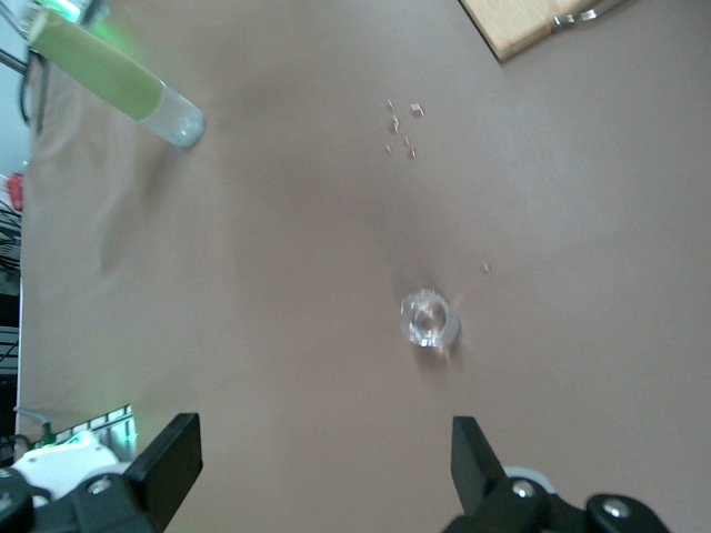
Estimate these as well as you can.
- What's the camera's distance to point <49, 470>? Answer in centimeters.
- 53.8 cm
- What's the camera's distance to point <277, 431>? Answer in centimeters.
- 50.4 cm
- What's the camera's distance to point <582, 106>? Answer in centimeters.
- 44.3 cm
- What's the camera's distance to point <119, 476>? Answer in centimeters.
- 10.8 cm
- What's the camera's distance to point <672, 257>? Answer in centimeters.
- 37.7 cm
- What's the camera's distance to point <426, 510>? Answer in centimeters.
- 41.3 cm
